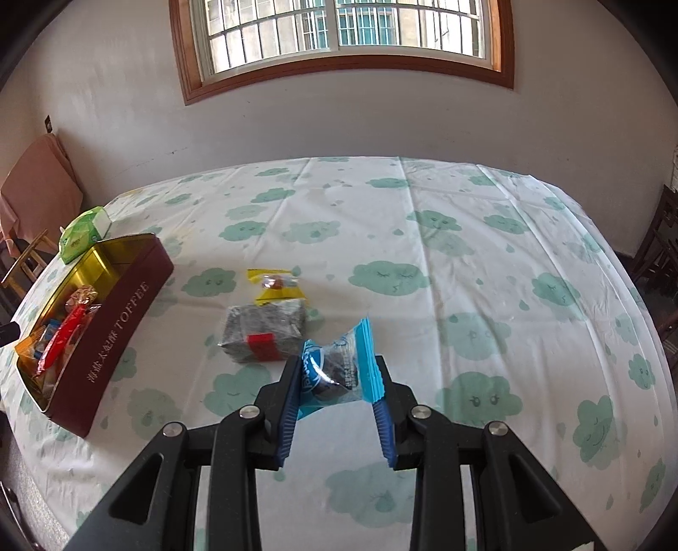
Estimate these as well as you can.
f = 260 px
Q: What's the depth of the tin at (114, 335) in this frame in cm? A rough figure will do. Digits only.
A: 18
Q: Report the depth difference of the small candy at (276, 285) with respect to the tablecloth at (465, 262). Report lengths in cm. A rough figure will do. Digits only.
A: -4
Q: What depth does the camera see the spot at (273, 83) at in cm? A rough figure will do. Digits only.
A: 84
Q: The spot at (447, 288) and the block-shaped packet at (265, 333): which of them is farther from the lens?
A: spot at (447, 288)
